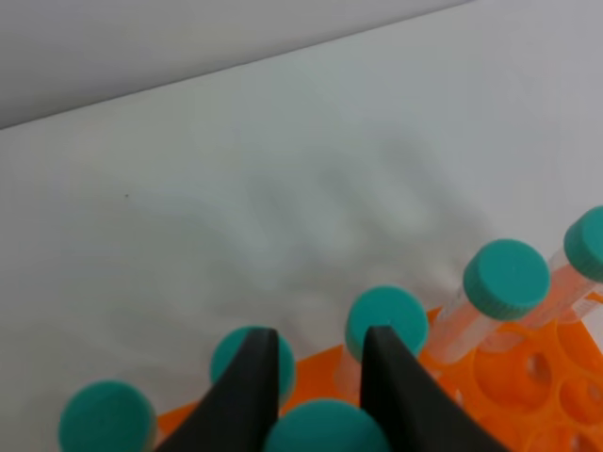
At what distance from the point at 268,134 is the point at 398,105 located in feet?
0.301

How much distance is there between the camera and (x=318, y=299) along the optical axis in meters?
0.319

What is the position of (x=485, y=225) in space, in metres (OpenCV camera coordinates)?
(0.112, 0.001, 0.348)

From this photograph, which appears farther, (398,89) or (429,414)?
(398,89)

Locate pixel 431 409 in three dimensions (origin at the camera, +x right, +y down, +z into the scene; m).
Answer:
(0.019, 0.027, 0.084)

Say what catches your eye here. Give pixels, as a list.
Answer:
- test tube [324, 429]

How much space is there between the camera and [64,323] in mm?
304

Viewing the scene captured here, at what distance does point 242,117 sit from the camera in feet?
1.236

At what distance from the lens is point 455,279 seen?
1.081ft

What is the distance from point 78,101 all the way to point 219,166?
114 mm

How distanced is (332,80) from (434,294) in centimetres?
16.7

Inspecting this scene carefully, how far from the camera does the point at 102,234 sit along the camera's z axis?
328 millimetres

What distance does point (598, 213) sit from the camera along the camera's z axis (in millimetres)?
215

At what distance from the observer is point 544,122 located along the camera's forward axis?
393mm

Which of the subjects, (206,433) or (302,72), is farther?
(302,72)

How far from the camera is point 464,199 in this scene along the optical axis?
0.356 meters

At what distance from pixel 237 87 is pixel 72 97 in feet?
0.360

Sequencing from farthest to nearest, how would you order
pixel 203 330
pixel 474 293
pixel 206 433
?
1. pixel 203 330
2. pixel 474 293
3. pixel 206 433
